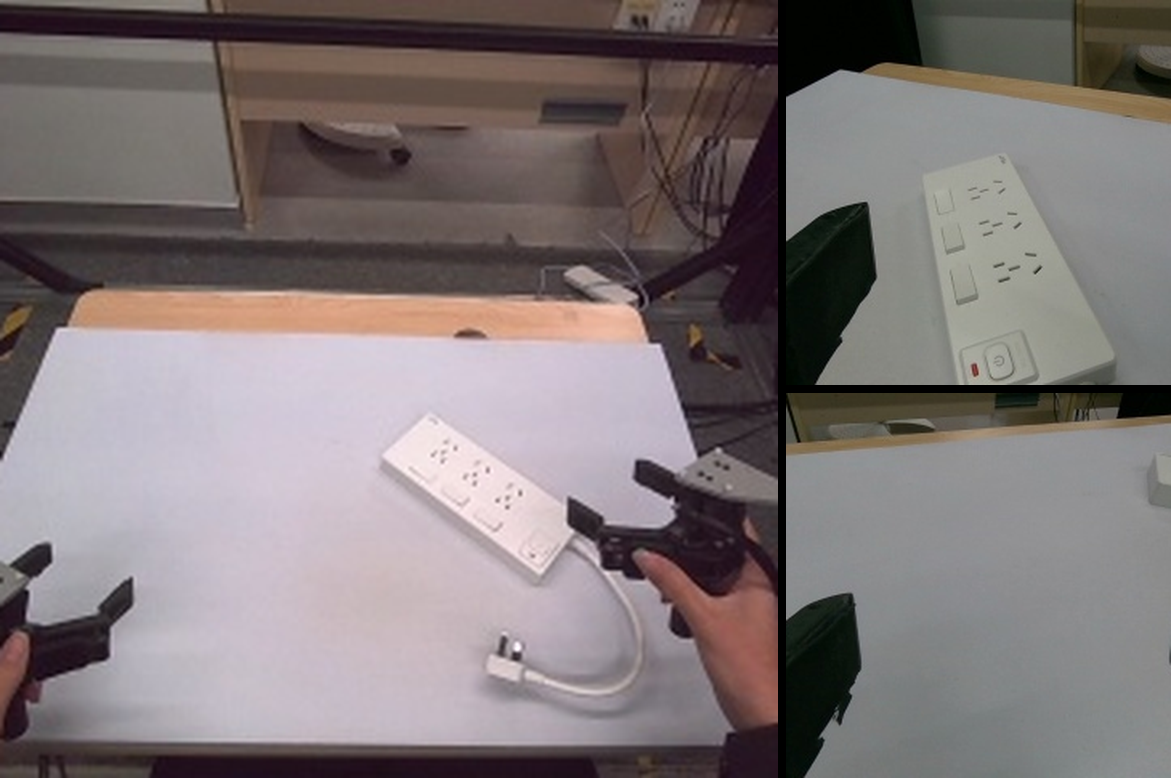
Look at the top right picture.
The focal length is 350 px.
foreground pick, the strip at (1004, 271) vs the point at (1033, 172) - the strip at (1004, 271)
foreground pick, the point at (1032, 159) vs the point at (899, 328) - the point at (899, 328)
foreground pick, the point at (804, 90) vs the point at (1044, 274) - the point at (1044, 274)
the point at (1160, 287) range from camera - 9 inches
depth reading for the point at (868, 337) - 10 inches
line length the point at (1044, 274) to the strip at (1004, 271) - 1 inch
